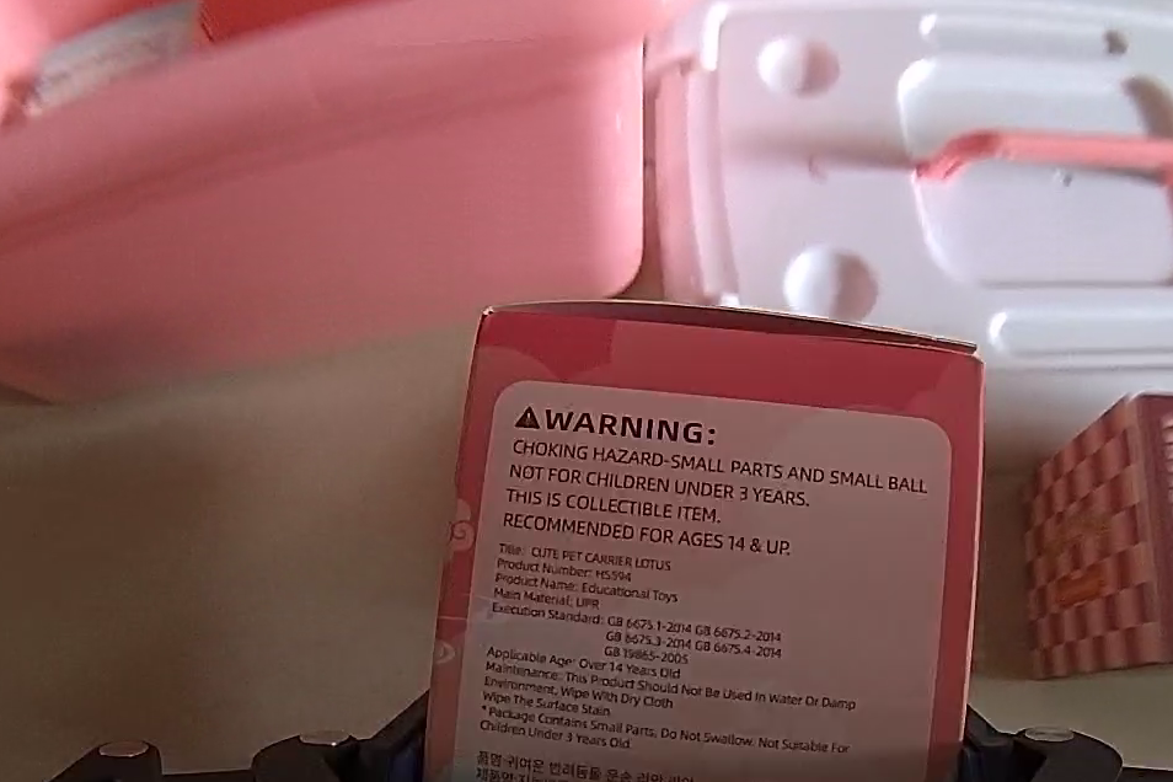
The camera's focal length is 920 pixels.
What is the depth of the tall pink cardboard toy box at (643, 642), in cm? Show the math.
Physical span: about 6.3 cm
Opposite edges: (438, 623), (968, 673)
Apparent span = sqrt((968 - 438)^2 + (673 - 623)^2) = 532 px
Depth = focal length * physical span / apparent span = 920 * 6.3 / 532 = 10.9 cm
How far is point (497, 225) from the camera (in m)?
0.221
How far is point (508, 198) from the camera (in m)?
0.209
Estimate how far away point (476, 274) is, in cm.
25.0
